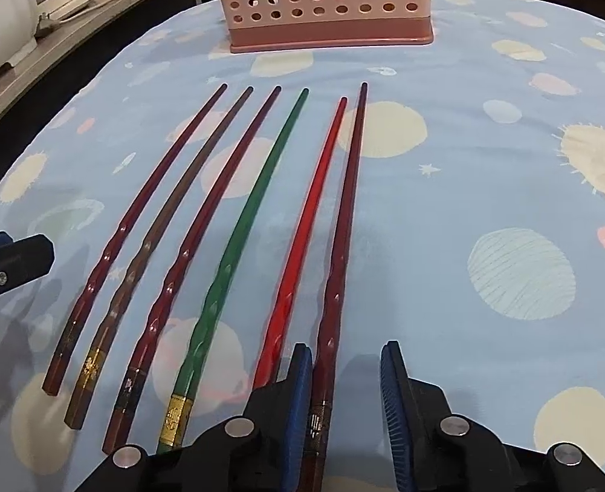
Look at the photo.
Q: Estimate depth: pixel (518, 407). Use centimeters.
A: approximately 10.7 centimetres
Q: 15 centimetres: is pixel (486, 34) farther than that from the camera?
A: yes
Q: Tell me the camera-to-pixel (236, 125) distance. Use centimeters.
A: approximately 23.4 centimetres
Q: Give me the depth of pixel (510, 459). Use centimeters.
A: approximately 6.1 centimetres
